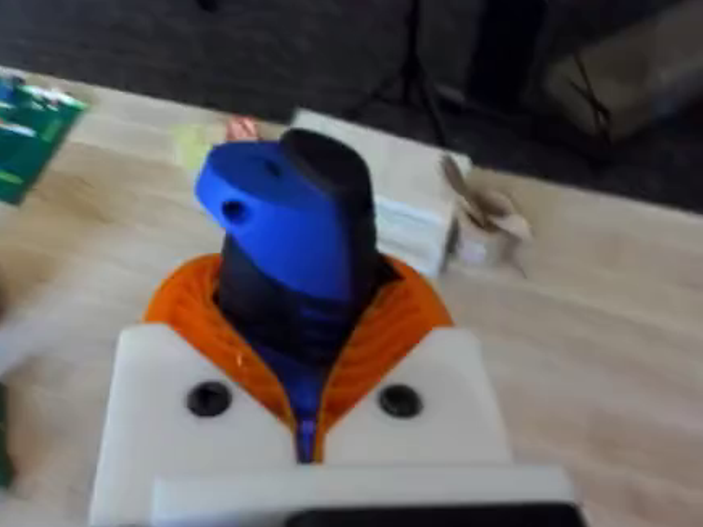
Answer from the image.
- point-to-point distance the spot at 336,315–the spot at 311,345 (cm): 1.0
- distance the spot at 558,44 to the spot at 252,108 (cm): 115.9
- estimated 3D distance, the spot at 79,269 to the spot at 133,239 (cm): 6.6
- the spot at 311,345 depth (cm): 15.8
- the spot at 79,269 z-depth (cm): 61.9
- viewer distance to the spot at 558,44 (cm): 224.1
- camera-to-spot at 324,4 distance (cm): 232.4
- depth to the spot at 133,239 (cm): 64.2
